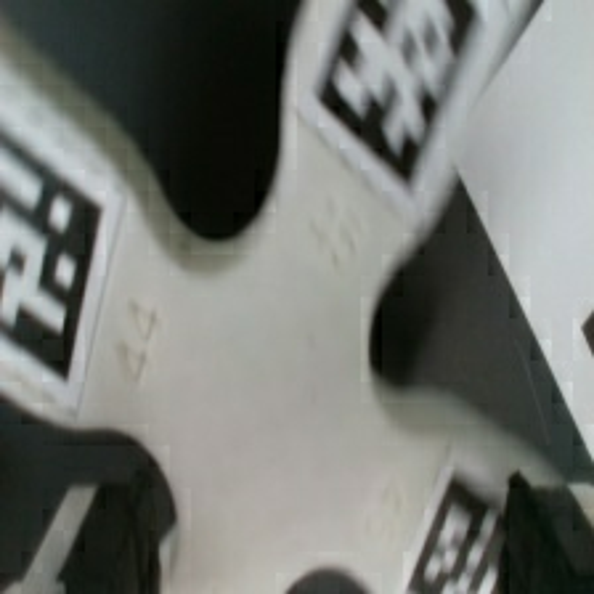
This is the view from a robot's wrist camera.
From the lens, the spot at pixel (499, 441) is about 124 mm away.
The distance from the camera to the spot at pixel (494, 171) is 108 mm.
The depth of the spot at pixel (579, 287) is 116 mm.
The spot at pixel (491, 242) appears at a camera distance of 112 mm.
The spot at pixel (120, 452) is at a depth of 116 mm.
